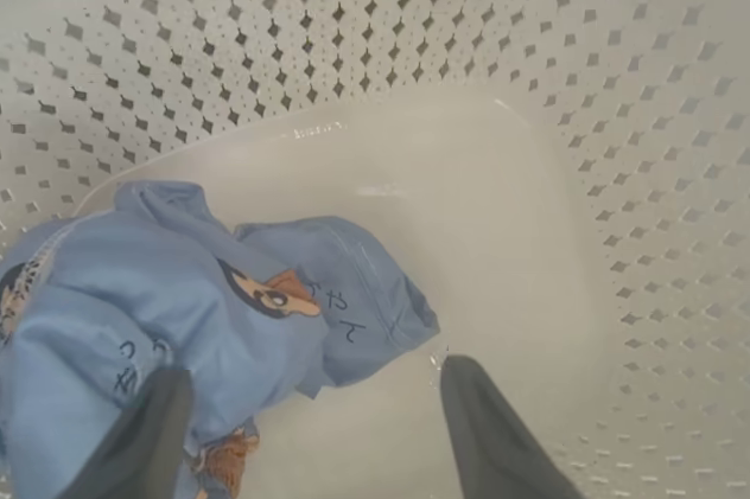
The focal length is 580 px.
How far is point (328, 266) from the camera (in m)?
0.24
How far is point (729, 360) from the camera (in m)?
0.21
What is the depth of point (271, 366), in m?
0.20
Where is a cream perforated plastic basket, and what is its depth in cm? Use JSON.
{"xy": [642, 215], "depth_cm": 24.3}
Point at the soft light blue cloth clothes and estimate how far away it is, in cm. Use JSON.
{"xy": [145, 308], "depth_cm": 17.6}
